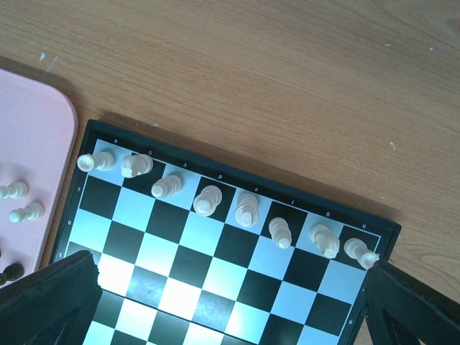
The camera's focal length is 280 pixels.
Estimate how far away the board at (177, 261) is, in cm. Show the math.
Physical size ≈ 27.7 cm
Edge pixels: (62, 221), (359, 325)
Size in the image = √((359 - 62)² + (325 - 221)²) = 315 px
Distance = focal length × physical size / size in the image = 280 × 27.7 / 315 = 24.6 cm
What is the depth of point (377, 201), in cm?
24.7
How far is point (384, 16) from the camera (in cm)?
23.5
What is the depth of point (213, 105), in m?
0.249
